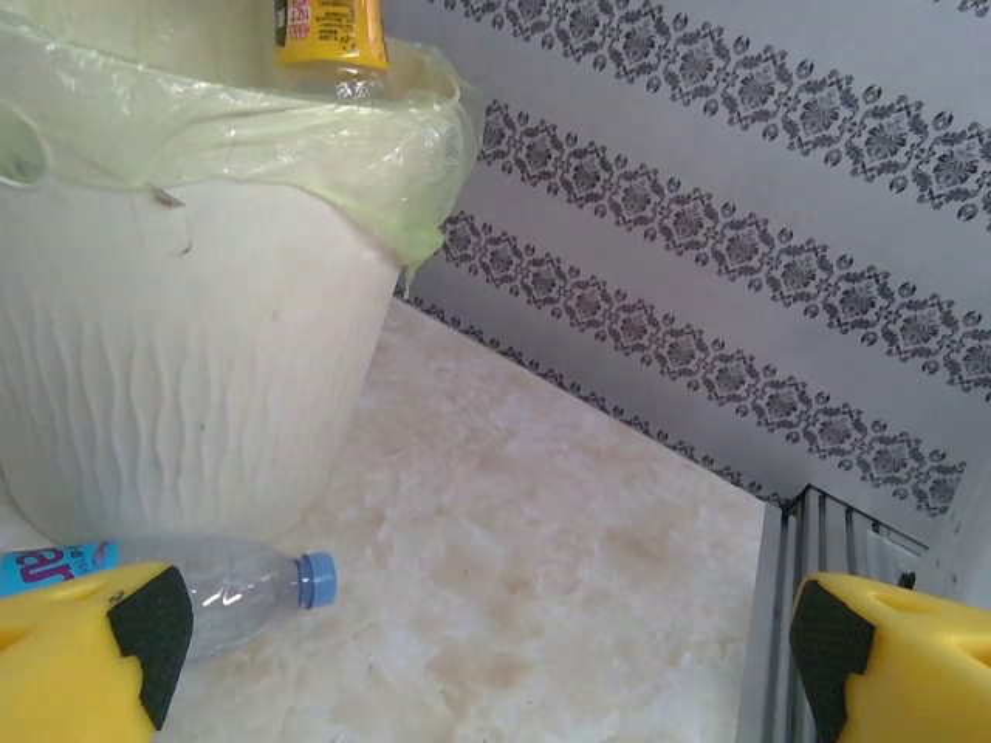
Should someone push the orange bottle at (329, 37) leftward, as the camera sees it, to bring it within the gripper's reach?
no
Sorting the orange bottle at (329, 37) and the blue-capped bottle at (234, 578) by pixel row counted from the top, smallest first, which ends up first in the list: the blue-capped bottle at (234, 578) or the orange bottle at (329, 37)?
the orange bottle
